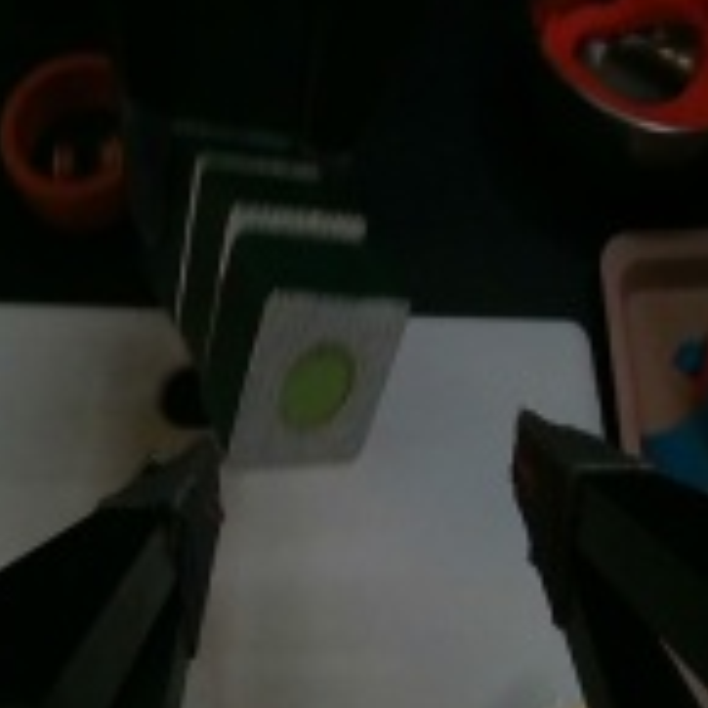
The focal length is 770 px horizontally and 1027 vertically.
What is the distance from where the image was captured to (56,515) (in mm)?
280

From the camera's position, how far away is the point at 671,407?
1.027ft

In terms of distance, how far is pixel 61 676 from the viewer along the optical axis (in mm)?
74

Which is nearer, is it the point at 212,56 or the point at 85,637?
the point at 85,637

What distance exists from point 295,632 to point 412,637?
41 mm

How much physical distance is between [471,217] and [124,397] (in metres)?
0.17

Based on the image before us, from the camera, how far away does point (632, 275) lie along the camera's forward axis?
33.2cm

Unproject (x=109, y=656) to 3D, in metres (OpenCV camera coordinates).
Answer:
(-0.028, 0.026, 0.088)

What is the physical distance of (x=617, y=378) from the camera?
309 mm

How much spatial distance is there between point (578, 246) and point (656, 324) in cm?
4.4

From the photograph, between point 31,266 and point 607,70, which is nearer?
point 31,266

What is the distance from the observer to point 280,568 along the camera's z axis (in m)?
0.28

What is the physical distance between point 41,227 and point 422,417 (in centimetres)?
18.2

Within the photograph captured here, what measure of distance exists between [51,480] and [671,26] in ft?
1.07

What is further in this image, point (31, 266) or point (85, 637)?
point (31, 266)

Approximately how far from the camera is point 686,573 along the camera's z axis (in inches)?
3.52

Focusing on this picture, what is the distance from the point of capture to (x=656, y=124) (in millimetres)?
322

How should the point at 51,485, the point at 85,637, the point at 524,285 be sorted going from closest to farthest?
the point at 85,637, the point at 51,485, the point at 524,285

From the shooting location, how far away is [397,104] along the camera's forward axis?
1.270 ft

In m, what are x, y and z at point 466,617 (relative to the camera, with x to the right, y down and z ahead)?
(0.040, 0.070, 0.271)

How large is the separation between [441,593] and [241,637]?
72 millimetres

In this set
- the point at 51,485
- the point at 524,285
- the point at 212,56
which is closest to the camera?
the point at 51,485

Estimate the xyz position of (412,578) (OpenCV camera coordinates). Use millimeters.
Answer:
(21, 61, 277)
